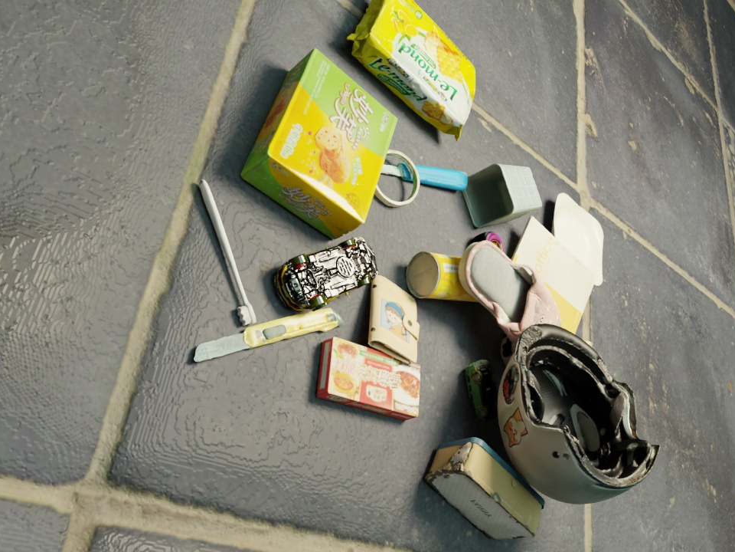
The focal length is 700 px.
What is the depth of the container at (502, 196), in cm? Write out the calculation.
Edge pixels: (466, 204), (535, 181)
Real size ~ 12.7 cm
Size in the image = sqrt((535 - 466)**2 + (204 - 181)**2) = 73 px
Distance = focal length * real size / size in the image = 700 * 12.7 / 73 = 121.8 cm
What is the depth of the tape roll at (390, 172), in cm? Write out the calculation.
Edge pixels: (405, 154), (389, 207)
Real size ~ 8.4 cm
Size in the image = sqrt((405 - 389)**2 + (207 - 154)**2) = 55 px
Distance = focal length * real size / size in the image = 700 * 8.4 / 55 = 106.9 cm
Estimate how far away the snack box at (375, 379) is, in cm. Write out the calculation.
Edge pixels: (318, 365), (420, 391)
Real size ~ 13.8 cm
Size in the image = sqrt((420 - 318)**2 + (391 - 365)**2) = 105 px
Distance = focal length * real size / size in the image = 700 * 13.8 / 105 = 92.0 cm
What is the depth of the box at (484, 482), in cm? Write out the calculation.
Edge pixels: (441, 446), (533, 536)
Real size ~ 17.9 cm
Size in the image = sqrt((533 - 441)**2 + (536 - 446)**2) = 129 px
Distance = focal length * real size / size in the image = 700 * 17.9 / 129 = 97.1 cm
